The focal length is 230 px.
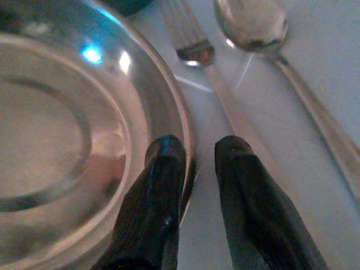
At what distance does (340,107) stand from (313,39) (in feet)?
0.17

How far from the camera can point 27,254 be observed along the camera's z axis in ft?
0.33

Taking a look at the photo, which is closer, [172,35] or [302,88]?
[302,88]

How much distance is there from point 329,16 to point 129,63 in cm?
12.8

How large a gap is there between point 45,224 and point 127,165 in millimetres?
46

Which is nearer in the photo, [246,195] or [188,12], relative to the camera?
[246,195]

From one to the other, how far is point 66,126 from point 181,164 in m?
0.08

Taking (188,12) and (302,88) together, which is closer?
(302,88)

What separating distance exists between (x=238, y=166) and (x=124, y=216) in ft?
0.12

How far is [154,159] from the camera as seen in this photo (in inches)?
3.05

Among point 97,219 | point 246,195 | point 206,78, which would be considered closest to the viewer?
point 246,195

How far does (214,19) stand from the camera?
0.16 metres

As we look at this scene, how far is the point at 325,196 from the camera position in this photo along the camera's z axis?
0.336ft

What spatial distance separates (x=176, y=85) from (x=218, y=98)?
0.079ft

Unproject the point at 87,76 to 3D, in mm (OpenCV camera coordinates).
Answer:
(-53, -33, 132)

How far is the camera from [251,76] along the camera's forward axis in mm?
130

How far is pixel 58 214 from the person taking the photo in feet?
0.36

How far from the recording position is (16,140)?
0.382 ft

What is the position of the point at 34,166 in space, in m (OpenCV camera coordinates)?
(-0.073, 0.017, 0.114)

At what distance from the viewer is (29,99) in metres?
0.12

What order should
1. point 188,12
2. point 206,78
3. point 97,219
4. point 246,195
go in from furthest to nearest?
1. point 188,12
2. point 206,78
3. point 97,219
4. point 246,195

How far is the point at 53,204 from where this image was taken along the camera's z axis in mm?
111

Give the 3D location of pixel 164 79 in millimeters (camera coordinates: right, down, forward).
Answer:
(-8, -28, 120)
